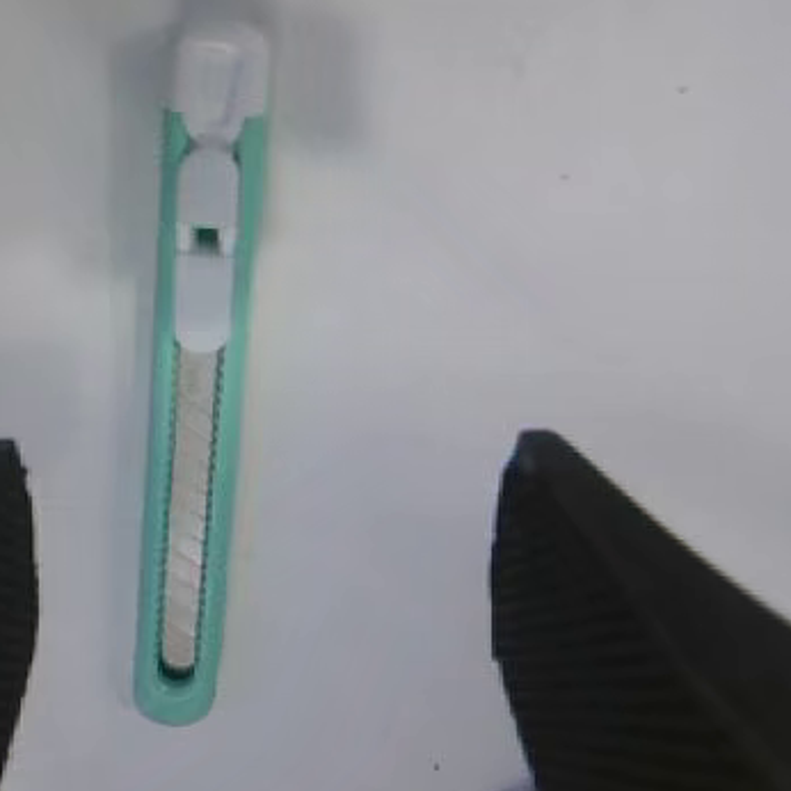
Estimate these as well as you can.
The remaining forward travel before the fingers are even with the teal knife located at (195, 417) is 0.061 m.
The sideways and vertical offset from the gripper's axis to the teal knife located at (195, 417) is 0.009 m to the left and 0.034 m down.
